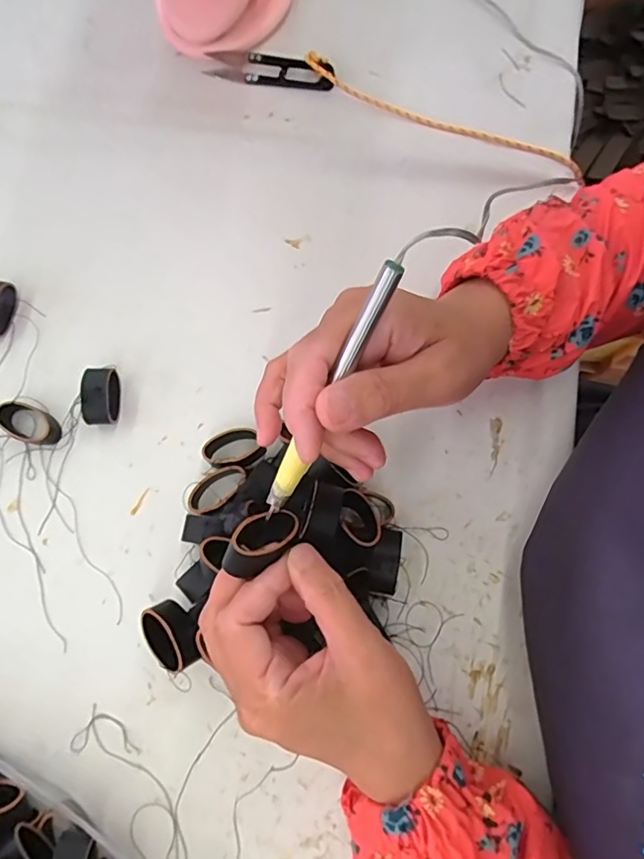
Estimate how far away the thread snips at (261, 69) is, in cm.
40.3
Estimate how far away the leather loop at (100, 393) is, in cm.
35.4
